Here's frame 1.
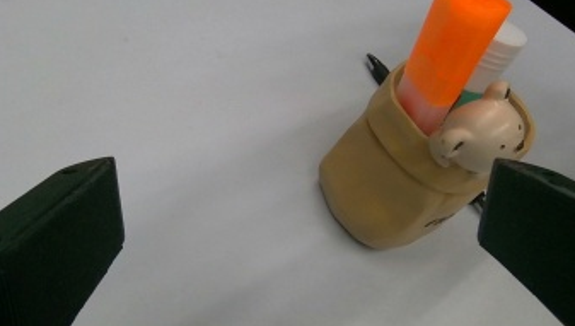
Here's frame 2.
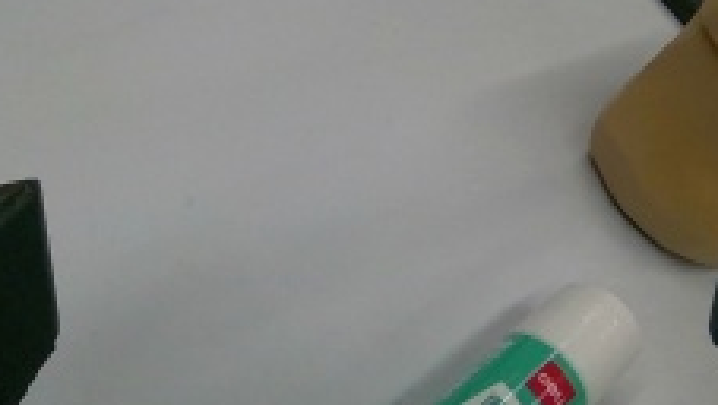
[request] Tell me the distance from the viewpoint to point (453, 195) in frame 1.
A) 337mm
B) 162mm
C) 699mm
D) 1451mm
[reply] B
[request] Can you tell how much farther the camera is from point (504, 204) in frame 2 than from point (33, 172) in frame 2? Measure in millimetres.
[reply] 29mm
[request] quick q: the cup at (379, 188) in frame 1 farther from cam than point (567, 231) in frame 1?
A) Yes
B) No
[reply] A
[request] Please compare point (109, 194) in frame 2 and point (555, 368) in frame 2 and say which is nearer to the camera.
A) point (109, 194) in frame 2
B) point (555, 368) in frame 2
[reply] B
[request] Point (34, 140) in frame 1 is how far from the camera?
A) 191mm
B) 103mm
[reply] A
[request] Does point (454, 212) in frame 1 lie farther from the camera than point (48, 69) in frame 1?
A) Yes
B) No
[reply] B
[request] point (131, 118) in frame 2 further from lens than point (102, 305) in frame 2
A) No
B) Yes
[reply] B
